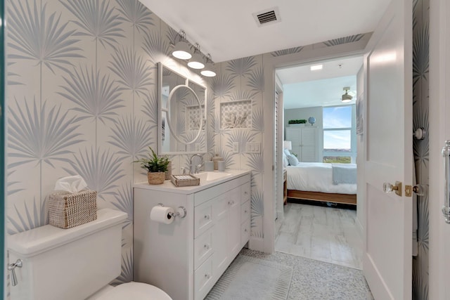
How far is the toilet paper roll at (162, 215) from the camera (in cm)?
117.8
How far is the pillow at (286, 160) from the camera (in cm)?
427.3
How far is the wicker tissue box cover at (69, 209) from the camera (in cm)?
92.3
